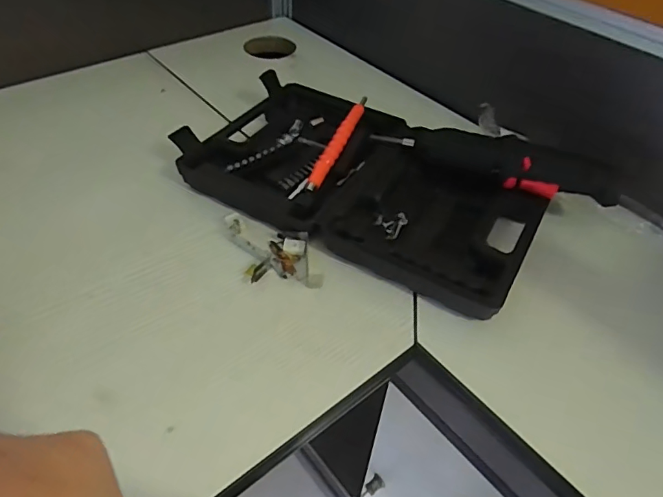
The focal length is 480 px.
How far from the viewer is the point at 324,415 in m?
0.338

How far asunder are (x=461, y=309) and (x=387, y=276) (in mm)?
68

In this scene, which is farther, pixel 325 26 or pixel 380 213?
pixel 325 26

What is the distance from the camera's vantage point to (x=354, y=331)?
15.39 inches

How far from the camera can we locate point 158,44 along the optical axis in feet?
2.386

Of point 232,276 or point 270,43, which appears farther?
point 270,43

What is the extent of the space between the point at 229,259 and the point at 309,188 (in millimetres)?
108

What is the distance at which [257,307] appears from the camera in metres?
0.401

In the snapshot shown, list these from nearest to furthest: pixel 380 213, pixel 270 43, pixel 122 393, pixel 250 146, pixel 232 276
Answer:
pixel 122 393 → pixel 232 276 → pixel 380 213 → pixel 250 146 → pixel 270 43

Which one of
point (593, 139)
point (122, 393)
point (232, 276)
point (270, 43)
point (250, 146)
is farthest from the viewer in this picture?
point (270, 43)

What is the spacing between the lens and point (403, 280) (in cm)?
41.5

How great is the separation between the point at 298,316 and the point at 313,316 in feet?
0.039

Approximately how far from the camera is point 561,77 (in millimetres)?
607

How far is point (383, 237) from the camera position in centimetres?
44.8

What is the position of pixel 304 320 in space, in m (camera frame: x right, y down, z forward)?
(-0.022, 0.059, 0.396)

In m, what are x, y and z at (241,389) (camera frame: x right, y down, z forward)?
(-0.067, 0.104, 0.355)

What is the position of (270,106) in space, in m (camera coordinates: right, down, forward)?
(-0.073, -0.172, 0.581)

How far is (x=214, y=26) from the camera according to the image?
0.766 metres

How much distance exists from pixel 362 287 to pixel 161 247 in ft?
0.625

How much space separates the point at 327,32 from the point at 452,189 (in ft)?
1.509

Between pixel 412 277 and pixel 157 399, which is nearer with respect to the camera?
pixel 157 399

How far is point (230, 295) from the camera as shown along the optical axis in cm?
40.8

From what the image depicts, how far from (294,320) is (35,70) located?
529mm
